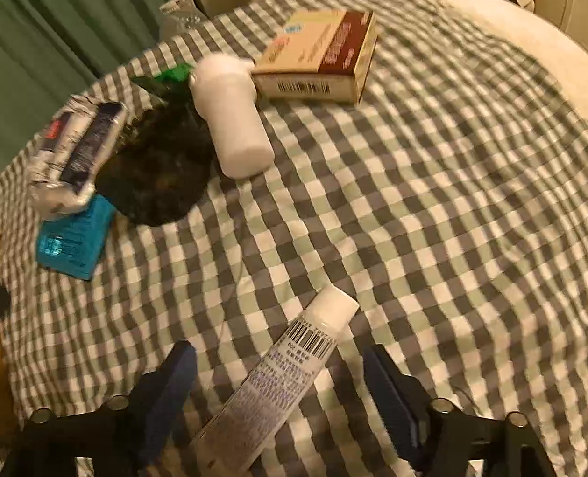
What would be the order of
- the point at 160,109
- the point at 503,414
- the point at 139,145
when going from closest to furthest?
the point at 503,414
the point at 139,145
the point at 160,109

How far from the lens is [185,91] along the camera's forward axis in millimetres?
184

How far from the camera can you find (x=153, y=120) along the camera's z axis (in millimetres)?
210

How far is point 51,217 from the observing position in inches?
6.76

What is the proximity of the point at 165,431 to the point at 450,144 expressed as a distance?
20.5cm

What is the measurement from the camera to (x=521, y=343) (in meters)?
0.105

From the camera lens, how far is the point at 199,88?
0.161 metres

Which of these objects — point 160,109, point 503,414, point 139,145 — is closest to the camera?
point 503,414

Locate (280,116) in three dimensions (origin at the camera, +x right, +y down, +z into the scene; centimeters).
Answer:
(-0.8, -8.3, 18.3)

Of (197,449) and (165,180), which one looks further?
(165,180)

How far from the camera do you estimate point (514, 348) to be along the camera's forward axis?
0.348 ft

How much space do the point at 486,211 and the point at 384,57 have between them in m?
0.145

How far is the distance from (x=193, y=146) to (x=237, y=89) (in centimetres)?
4.5

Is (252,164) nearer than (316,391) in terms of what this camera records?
No

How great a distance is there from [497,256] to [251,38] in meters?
0.275

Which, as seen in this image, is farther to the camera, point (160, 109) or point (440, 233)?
point (160, 109)

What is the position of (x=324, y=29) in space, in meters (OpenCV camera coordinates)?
(0.025, -0.160, 0.175)

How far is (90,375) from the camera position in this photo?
14.5 cm

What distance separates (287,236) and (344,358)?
0.067m

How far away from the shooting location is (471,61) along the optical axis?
0.617 feet

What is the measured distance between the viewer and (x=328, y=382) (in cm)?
12.0

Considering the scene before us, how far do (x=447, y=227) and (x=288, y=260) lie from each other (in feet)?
0.285

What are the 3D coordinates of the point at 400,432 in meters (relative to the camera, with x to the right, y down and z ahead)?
(0.032, 0.055, 0.066)
